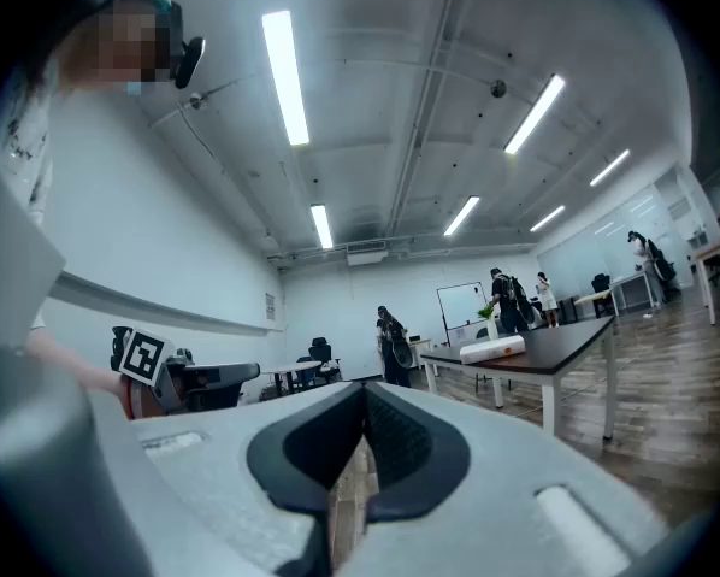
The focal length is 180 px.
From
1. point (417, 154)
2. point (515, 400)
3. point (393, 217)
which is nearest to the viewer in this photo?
point (515, 400)

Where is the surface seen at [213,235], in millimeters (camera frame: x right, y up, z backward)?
(-2040, 746, -2101)

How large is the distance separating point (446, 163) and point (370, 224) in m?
2.070

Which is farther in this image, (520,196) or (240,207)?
(520,196)

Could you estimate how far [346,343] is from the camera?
4.248 m

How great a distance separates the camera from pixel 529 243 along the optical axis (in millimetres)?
4625

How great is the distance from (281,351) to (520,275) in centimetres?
737.6

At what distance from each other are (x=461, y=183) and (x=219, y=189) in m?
4.455

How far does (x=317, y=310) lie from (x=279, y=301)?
0.952 m

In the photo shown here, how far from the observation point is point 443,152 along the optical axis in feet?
8.427

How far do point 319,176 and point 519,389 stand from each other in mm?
4059

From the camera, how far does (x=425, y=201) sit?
12.595 ft

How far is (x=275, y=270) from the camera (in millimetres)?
4281

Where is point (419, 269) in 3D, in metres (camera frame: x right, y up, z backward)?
(1.634, 0.533, -4.825)

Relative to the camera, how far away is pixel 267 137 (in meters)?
1.743

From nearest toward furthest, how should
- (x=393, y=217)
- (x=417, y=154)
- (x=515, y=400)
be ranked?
(x=515, y=400)
(x=417, y=154)
(x=393, y=217)

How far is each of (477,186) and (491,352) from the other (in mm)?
4248

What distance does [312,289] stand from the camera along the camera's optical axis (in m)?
4.615

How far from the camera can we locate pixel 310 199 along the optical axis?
3032 mm

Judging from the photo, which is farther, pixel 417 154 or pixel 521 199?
pixel 521 199

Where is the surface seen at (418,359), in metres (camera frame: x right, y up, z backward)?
(1.406, -1.716, -4.088)

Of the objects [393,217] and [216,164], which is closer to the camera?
[216,164]

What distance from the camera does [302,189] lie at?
105.00 inches
